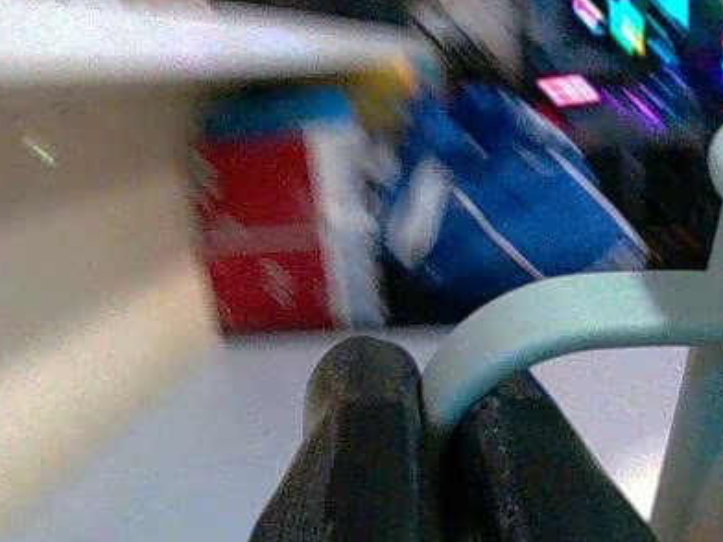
By my estimate, the surface at (11, 351) is 55.7cm from the camera.
The depth at the surface at (408, 26) is 111.6cm.
In this photo, of the surface at (495, 157) and the surface at (712, 310), the one closer to the camera is the surface at (712, 310).
Comparing the surface at (251, 214) with the surface at (688, 509), the nearer to the camera is the surface at (688, 509).
In camera coordinates, the surface at (148, 338) has a depth of 73.6cm.
